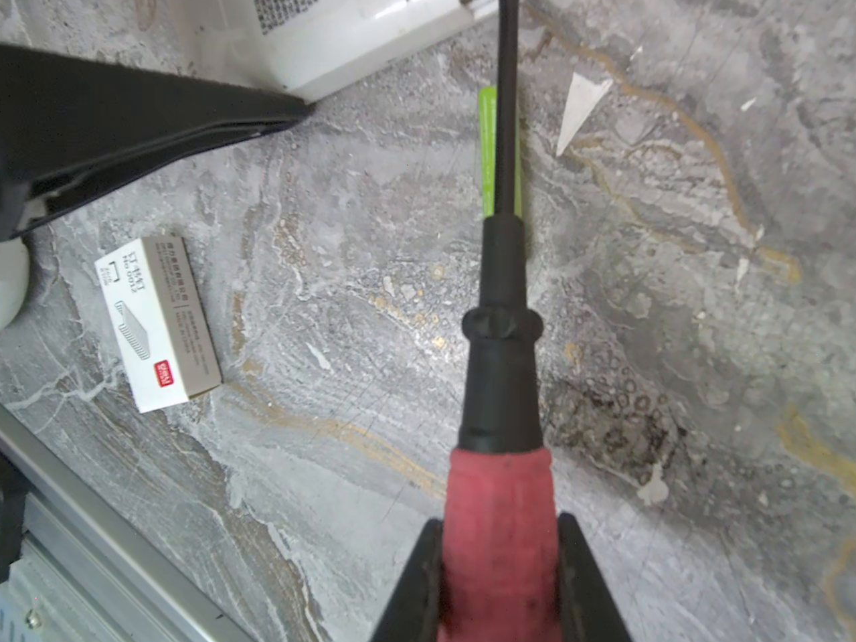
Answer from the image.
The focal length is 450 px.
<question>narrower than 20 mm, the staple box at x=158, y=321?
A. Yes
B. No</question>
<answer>B. No</answer>
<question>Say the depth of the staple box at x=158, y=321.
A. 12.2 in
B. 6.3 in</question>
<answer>B. 6.3 in</answer>
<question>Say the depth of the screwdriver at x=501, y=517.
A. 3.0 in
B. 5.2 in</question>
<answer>A. 3.0 in</answer>
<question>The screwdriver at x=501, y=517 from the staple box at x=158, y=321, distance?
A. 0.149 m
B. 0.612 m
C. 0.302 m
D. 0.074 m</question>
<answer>A. 0.149 m</answer>
